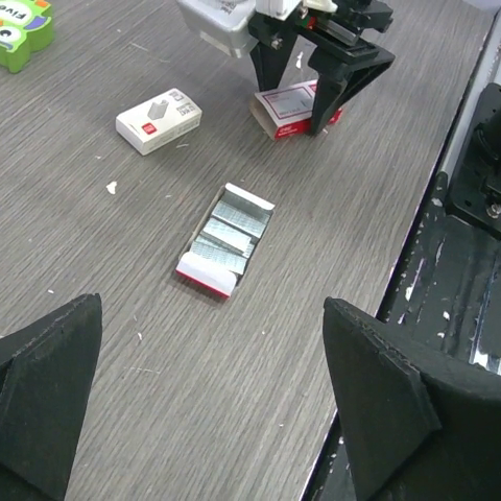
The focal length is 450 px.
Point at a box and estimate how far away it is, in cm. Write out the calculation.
Position in the image: (165, 117)
Endpoints: (148, 101), (170, 141)
Span in pixels = √((170 − 148)² + (141 − 101)²) = 46 px
True span ≈ 3.4 cm
Depth = focal length × true span ÷ span in pixels = 450 × 3.4 ÷ 46 = 33.3 cm
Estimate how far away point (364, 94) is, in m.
0.41
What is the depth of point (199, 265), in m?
0.26
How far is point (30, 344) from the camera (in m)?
0.10
